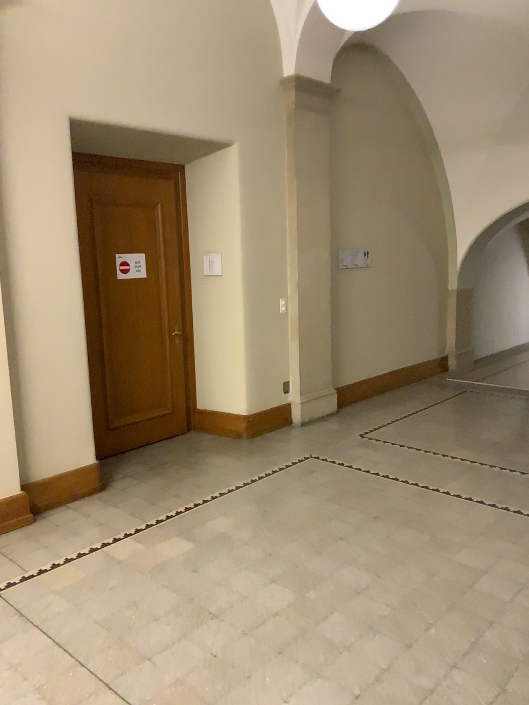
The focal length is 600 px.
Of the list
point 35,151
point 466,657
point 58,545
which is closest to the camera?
point 466,657

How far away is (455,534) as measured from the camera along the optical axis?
11.7 feet

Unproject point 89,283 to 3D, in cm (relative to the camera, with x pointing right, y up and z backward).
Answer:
(-142, 56, -485)

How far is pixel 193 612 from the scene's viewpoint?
288 cm

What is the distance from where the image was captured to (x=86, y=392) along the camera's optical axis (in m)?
4.38

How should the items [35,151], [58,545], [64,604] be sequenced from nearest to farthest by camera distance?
[64,604] < [58,545] < [35,151]

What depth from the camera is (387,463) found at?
189 inches

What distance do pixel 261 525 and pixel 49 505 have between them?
4.85 feet

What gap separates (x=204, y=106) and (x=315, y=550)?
352 centimetres

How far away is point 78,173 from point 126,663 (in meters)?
3.57

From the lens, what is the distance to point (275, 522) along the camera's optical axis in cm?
381

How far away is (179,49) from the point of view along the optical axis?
4.65 meters

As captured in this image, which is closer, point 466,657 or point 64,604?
point 466,657

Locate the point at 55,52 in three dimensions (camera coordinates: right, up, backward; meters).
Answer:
(-1.37, 1.97, -3.88)

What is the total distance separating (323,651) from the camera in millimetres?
2585

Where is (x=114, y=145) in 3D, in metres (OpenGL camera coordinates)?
(-1.17, 1.62, -4.65)

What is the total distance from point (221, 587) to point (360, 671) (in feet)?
2.91

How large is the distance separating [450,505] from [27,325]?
303 centimetres

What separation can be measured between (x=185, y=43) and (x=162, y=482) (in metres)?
3.44

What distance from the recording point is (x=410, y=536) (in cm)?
356

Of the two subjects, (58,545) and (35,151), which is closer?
(58,545)

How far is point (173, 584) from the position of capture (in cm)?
313

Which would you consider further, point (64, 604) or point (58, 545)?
point (58, 545)
